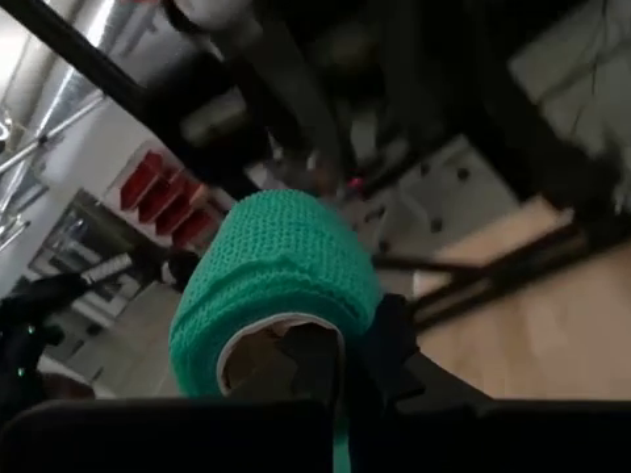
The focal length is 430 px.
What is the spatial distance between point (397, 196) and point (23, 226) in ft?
15.736

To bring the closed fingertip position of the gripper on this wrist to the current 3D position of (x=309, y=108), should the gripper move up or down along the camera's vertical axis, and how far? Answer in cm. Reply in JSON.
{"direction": "up", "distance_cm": 7.3}

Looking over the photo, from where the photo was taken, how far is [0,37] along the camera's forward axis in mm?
3551

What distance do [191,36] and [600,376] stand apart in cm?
58.0

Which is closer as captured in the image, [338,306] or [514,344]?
[338,306]

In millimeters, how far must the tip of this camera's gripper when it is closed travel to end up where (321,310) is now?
23

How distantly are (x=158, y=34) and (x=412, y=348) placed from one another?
5.721 metres

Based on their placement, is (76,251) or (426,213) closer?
(426,213)

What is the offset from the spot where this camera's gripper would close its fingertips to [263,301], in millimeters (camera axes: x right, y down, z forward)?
(-17, -6, -21)

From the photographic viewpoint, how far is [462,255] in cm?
84.8

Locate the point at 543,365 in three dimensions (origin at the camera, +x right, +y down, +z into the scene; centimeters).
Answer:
(30.7, 17.5, 58.2)

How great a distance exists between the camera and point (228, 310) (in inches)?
3.47

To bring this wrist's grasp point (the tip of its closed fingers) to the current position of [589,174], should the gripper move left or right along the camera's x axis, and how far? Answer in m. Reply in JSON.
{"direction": "right", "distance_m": 0.346}

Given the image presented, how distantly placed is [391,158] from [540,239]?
460mm

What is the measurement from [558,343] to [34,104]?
5.385 meters

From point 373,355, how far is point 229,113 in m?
0.157

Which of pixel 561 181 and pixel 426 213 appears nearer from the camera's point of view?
pixel 561 181

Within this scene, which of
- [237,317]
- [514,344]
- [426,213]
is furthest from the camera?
[426,213]

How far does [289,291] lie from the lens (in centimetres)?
8.7

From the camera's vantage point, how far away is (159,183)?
5182 millimetres

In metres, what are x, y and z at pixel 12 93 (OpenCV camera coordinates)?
(-3.085, -1.451, 4.157)

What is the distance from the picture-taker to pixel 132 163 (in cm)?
509.7

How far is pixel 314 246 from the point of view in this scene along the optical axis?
10.3 centimetres

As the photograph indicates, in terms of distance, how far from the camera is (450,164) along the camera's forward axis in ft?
8.655

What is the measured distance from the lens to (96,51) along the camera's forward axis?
554 millimetres

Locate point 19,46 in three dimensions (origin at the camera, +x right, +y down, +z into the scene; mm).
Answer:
(-2794, -1789, 3851)

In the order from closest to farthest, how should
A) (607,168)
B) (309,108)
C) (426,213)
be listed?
(309,108), (607,168), (426,213)
